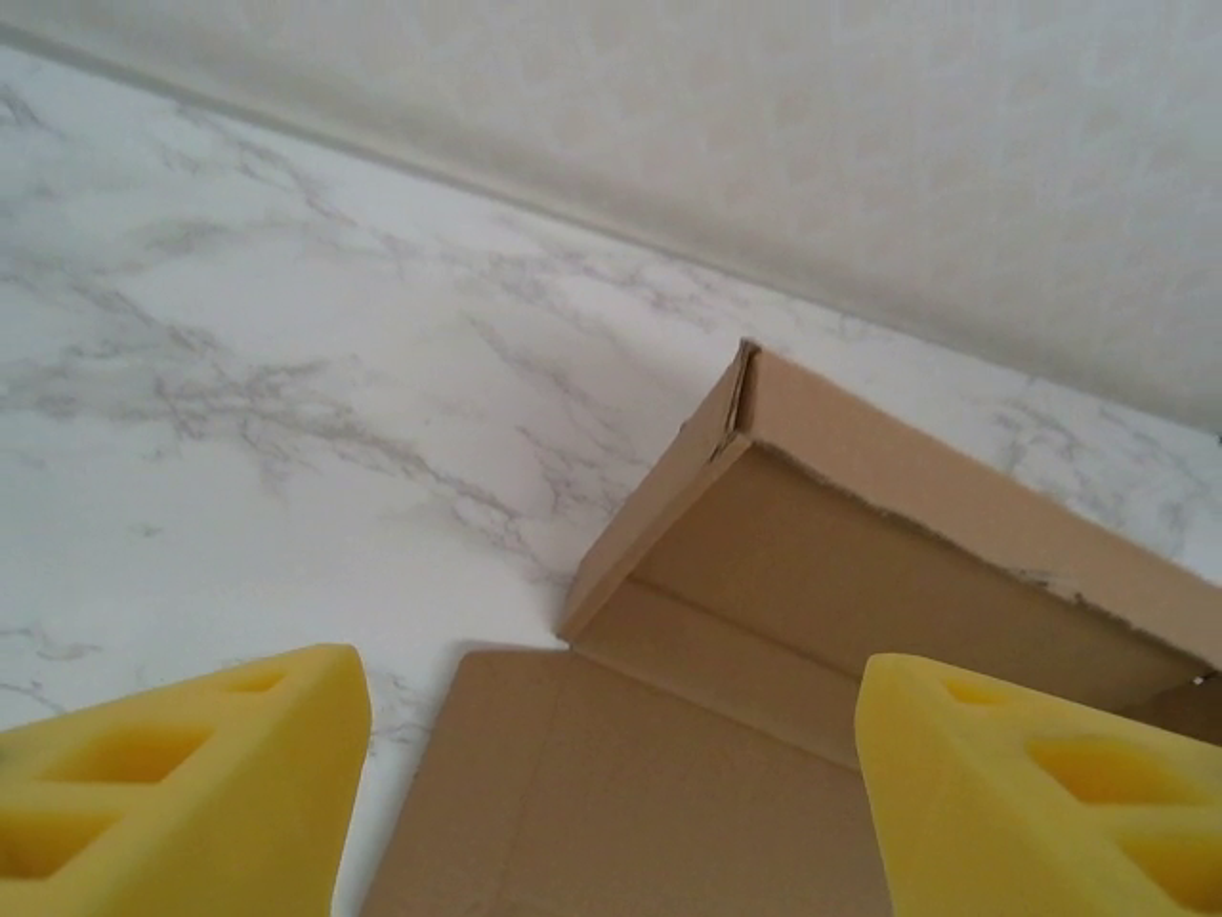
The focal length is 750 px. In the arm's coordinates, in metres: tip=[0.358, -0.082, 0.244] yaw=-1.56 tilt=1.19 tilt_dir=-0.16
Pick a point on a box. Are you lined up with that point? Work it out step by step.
Box: pixel (659, 768)
Going straight down, the gripper lands at: (365, 886)
Error right in the image ~ 0.119 m
Error up in the image ~ 0.054 m
Image right, in the arm's axes = (cos(yaw), sin(yaw)) = (cos(-1.56), sin(-1.56)) = (0.011, -1.000)
Image up, in the arm's axes = (-sin(yaw), cos(yaw)) = (1.000, 0.011)
Move = error right * image right + error up * image up = 0.119 * (0.011, -1.000) + 0.054 * (1.000, 0.011) = (0.055, -0.118) m
New position = tip + move = (0.358, -0.082) + (0.055, -0.118) = (0.413, -0.200) m
Distance to move = sqrt(0.055**2 + (-0.118)**2) = 0.130 m
Lined up (within 0.02 m)? 0.130 >= 0.02, so no
